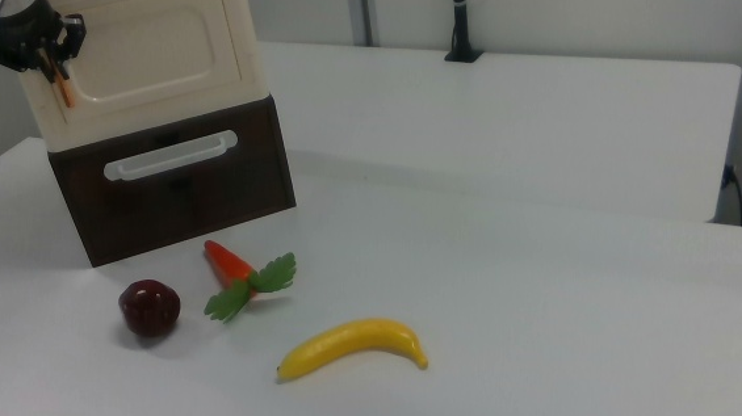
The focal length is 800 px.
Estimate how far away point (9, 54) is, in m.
1.051
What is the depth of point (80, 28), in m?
1.041
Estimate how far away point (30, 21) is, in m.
0.970
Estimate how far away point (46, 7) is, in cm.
98.7
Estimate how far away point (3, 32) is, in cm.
97.5
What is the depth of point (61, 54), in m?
1.075
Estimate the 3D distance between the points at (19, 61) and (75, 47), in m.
0.075
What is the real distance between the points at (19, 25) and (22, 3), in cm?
4.1
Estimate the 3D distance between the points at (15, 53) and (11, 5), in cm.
15.5
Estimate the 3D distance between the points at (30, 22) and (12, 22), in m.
0.021
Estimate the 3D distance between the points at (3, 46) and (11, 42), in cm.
2.1
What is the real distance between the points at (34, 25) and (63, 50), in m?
0.098
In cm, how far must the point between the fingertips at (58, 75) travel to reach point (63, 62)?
3.7
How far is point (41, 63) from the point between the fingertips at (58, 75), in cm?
4.7
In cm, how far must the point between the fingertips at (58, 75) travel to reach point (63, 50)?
5.8
